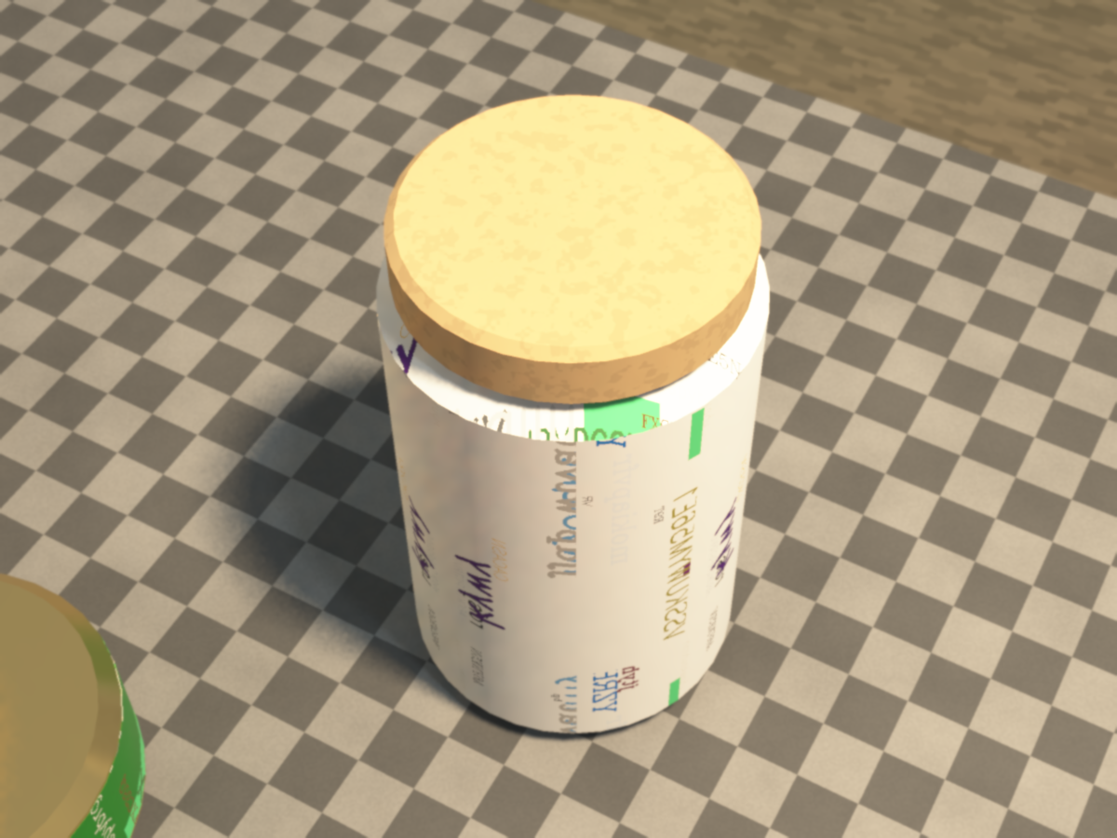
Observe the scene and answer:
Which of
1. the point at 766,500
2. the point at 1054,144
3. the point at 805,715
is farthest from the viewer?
the point at 1054,144

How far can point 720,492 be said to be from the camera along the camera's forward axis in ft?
1.129

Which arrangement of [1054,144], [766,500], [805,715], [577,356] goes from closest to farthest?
1. [577,356]
2. [805,715]
3. [766,500]
4. [1054,144]

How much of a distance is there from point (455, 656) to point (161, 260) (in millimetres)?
173

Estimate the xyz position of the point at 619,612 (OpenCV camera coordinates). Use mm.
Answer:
(13, 40, 355)

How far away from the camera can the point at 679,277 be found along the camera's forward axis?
30.6cm

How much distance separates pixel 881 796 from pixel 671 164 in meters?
0.156

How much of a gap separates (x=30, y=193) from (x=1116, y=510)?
32.2 cm

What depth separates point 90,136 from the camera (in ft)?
1.737

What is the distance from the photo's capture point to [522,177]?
1.060 ft

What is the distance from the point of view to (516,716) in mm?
390

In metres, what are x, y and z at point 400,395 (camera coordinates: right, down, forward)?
(-0.030, -0.005, 0.328)

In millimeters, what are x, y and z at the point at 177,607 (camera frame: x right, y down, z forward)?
(-93, 46, 421)

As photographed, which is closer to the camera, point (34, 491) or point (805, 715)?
point (805, 715)

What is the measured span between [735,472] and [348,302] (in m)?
0.173

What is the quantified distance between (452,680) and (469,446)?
0.097 m

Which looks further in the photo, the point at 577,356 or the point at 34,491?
the point at 34,491

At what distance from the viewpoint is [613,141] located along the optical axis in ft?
1.080

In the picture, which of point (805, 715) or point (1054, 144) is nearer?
point (805, 715)

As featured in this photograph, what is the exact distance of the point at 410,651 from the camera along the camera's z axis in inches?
16.24

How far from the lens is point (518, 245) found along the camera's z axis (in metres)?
0.312

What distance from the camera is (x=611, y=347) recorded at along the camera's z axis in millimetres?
297

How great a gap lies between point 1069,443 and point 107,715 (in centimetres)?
25.1
